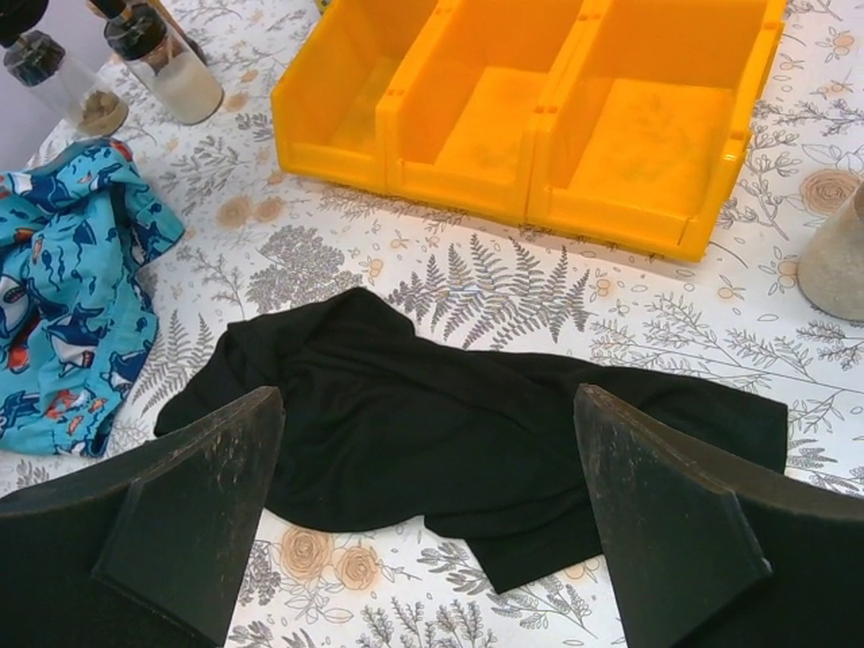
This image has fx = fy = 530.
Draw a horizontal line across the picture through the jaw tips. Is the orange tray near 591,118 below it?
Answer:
No.
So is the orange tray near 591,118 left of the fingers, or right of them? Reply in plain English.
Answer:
With the gripper as reference, the orange tray near 591,118 sits to the right.
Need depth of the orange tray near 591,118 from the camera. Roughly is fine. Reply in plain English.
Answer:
Looking through the camera, the orange tray near 591,118 is about 41 centimeters away.
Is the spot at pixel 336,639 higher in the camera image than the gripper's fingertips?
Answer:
No.
